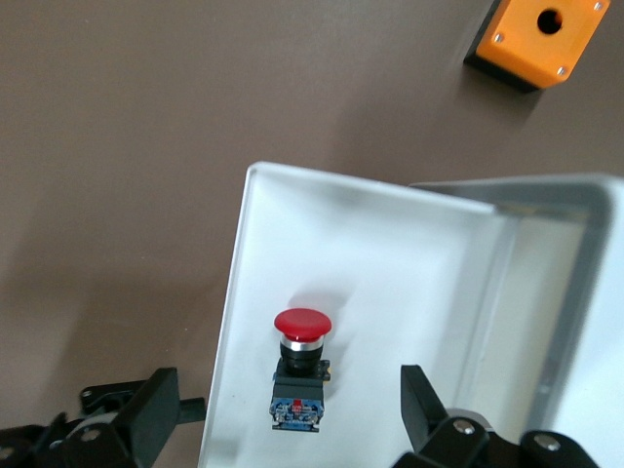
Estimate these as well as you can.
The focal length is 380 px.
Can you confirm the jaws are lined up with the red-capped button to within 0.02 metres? yes
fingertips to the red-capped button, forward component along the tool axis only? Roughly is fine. To be level with the red-capped button, the gripper must still advance 0.08 metres.
